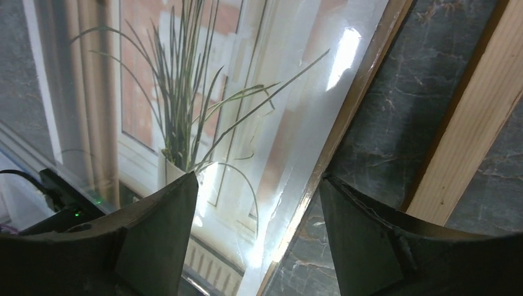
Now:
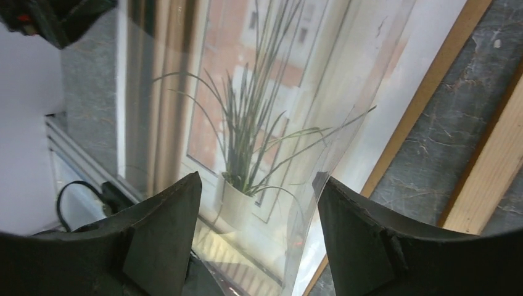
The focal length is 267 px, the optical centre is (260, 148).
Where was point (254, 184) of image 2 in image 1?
[197, 161]
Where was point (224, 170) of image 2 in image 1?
[163, 147]
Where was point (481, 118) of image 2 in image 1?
[461, 56]
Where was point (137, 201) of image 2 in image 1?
[81, 189]
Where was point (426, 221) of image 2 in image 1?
[394, 193]
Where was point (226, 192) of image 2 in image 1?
[169, 173]
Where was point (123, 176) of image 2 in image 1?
[60, 162]
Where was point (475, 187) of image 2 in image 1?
[452, 147]
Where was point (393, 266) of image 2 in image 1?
on the gripper
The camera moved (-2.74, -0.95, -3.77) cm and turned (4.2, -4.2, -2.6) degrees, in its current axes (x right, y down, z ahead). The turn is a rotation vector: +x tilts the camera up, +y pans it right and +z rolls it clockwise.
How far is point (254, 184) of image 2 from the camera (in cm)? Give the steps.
Match in image 1: (197, 161)
Lens distortion: small
Corrected for the turn = (197, 161) rotated by (-4.2, 4.2, 2.6) degrees = (216, 178)
Shift in x = 216 − 254 = -38 px
Pixels from centre = 216 − 260 = -44 px
Depth = (focal length × move right − pixels from centre × move ahead) / shift = (267 × (-2.74) − (-44) × (-3.77)) / (-38) = (-731.58 − 165.88) / (-38) = -897.46 / (-38) = 23.6 cm
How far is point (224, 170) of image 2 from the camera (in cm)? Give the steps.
Match in image 1: (163, 147)
Lens distortion: small
Corrected for the turn = (163, 147) rotated by (-4.2, 4.2, 2.6) degrees = (184, 163)
Shift in x = 184 − 224 = -40 px
Pixels from centre = 184 − 260 = -76 px
Depth = (focal length × move right − pixels from centre × move ahead) / shift = (267 × (-2.74) − (-76) × (-3.77)) / (-40) = (-731.58 − 286.52) / (-40) = -1018.1 / (-40) = 25.5 cm
